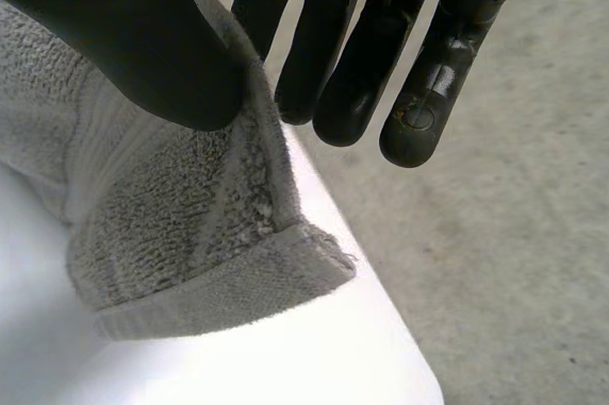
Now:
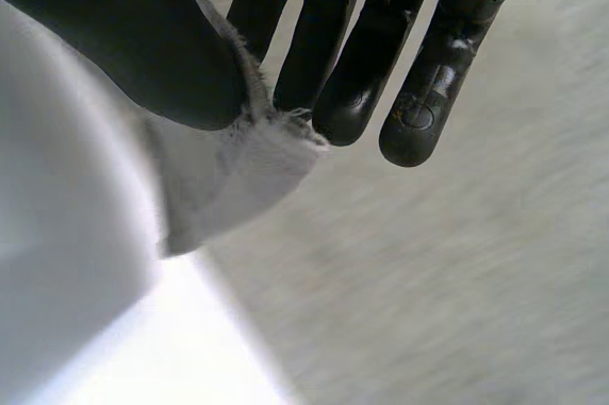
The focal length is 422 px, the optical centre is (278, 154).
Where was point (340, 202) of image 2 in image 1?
[470, 181]
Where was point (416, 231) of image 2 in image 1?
[547, 213]
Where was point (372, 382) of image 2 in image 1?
[494, 344]
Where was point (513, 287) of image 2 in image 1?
out of view
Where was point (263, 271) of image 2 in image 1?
[397, 236]
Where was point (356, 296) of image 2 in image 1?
[481, 266]
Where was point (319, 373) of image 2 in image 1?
[444, 329]
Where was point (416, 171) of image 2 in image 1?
[550, 157]
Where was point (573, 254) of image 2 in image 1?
out of view
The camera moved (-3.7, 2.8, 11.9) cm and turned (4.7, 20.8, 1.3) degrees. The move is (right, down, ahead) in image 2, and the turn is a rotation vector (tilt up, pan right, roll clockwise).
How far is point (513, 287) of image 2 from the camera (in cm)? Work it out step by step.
In image 1: out of view, so can't triangulate
Estimated depth ≈ 57.5 cm
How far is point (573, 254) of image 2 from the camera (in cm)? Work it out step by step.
In image 1: out of view, so can't triangulate
Estimated depth ≈ 56.0 cm
